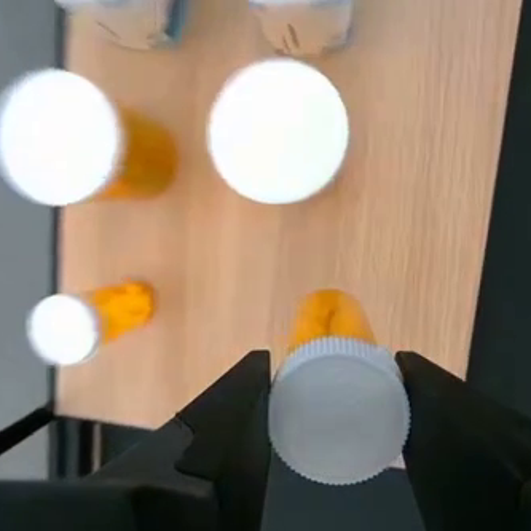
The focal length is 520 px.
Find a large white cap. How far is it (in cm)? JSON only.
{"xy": [55, 125], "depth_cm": 17.2}
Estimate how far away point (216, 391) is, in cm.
8.6
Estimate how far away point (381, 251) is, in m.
0.228
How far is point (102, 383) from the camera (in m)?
0.257
